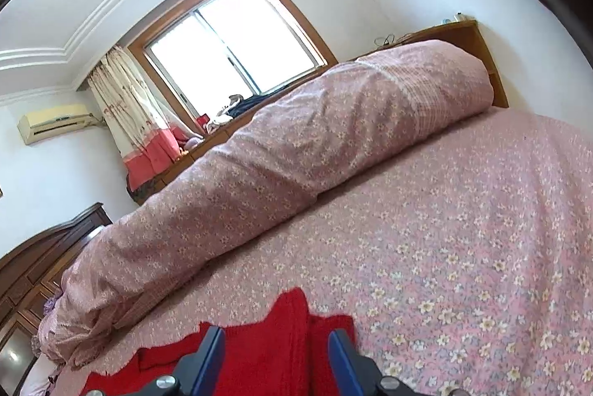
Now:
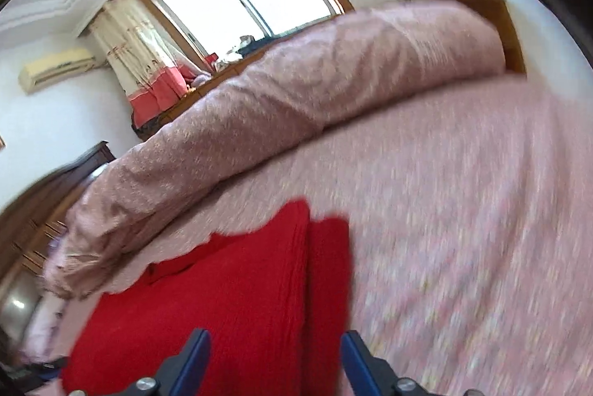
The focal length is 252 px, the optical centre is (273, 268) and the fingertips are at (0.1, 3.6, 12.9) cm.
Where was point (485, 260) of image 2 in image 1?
[515, 350]
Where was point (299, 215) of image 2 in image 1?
[298, 310]
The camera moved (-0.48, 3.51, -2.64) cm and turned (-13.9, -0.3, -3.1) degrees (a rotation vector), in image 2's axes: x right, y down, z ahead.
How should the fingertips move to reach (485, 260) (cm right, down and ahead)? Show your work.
In image 1: (515, 350)
Lens distortion: too large to triangulate
Estimated depth ~ 12.2 cm
Right of the camera ~ 14.0 cm
Down from the camera ~ -0.5 cm
Offset = (right, down, depth) - fingertips = (14.0, -0.5, 12.2) - (0.1, 3.6, 12.9) = (13.9, -4.1, -0.7) cm
Is that point where the fingertips would close? no
